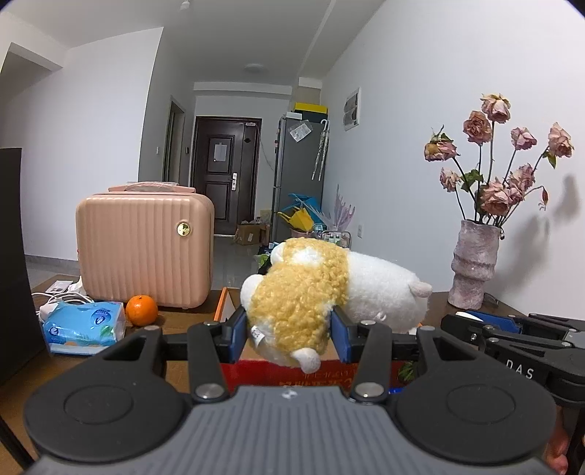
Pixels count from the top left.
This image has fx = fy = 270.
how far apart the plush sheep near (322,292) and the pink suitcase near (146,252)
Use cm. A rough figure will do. 44 cm
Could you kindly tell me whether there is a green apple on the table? No, there is no green apple in view.
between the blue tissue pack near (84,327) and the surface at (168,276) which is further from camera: the surface at (168,276)
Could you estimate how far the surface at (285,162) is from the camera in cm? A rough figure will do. 296 cm
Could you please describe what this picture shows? A black two-fingered gripper is at a soft toy above a wooden table, with a small case, a fruit, a blue pack and a vase of flowers in a white-walled room.
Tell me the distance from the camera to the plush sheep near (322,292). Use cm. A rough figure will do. 14 cm
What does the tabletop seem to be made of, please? It seems to be made of wood.
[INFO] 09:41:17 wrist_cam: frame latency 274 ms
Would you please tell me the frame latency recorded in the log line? 274 ms
